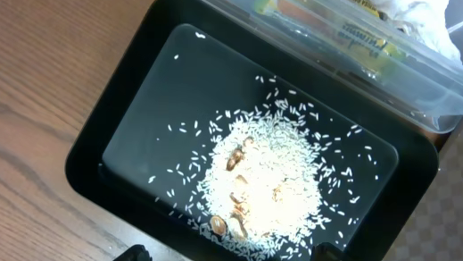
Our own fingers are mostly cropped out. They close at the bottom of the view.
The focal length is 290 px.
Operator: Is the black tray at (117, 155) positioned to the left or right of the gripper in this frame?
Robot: The black tray at (117, 155)? left.
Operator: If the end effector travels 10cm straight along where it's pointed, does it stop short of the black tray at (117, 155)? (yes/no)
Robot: yes
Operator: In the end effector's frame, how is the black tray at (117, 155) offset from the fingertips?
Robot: Shift 10.5cm left, 4.9cm down and 17.7cm forward.
